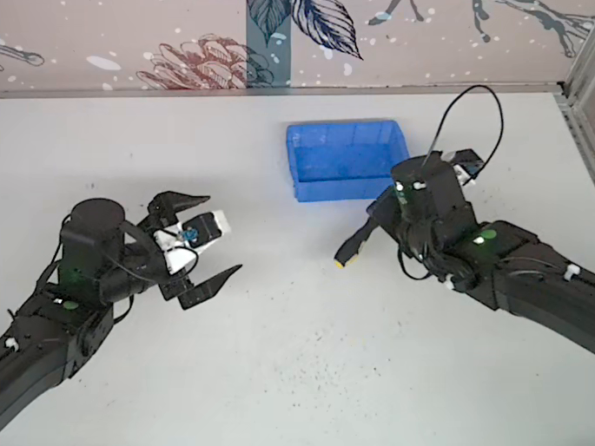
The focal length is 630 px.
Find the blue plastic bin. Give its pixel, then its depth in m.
(330, 162), 1.110 m
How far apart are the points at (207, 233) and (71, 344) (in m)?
0.175
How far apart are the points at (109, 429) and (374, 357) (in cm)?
37.9
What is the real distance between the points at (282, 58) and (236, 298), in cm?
49.1
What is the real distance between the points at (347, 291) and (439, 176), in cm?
35.4
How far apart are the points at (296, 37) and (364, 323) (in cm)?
54.3
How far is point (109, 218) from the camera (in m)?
0.669
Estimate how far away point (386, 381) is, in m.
0.879
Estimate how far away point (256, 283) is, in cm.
97.9
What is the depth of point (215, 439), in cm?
82.9
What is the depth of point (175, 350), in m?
0.909
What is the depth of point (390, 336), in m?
0.916
